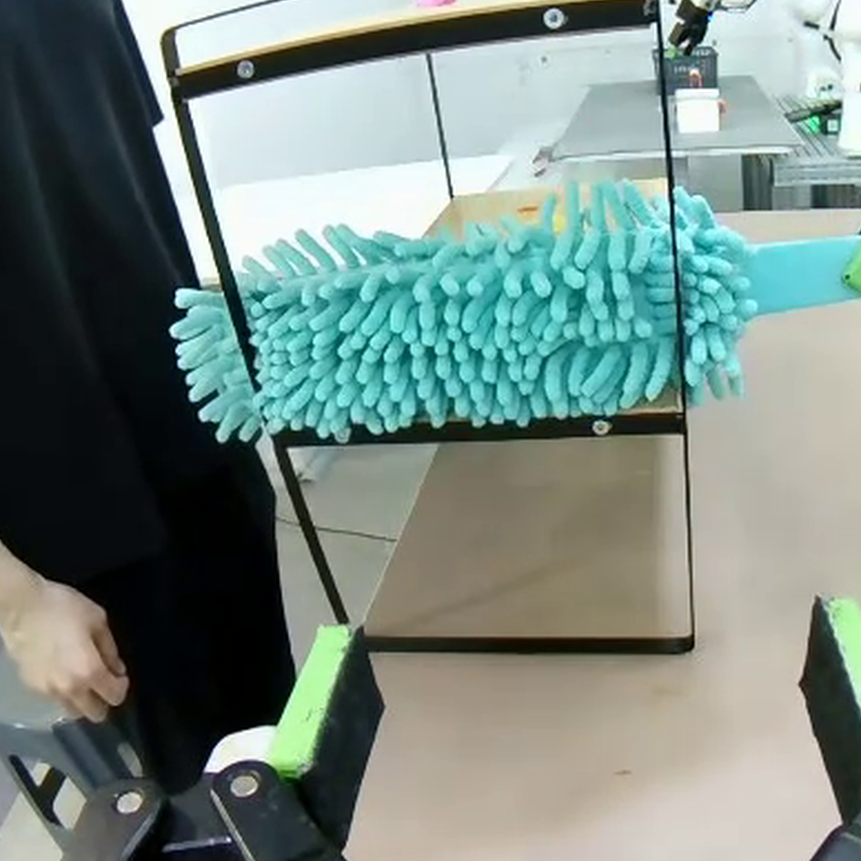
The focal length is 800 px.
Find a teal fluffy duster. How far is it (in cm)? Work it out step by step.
Pixel: (484, 322)
Endpoints: (451, 234), (484, 427)
Span in pixels = √((484 − 451)² + (427 − 234)²) = 196 px
Actual span ≈ 8.7 cm
Depth = focal length × actual span / span in pixels = 800 × 8.7 / 196 = 35.5 cm
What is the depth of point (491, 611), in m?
0.484
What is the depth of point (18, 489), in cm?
49.4
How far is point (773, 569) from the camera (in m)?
0.481
